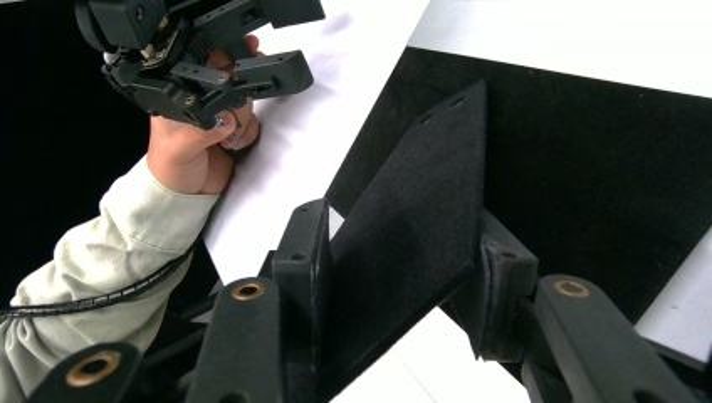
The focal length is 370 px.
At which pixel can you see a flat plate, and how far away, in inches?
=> 412,227, 3.7 inches
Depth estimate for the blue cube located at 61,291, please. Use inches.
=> I can't answer that: there isn't a blue cube in the photo.
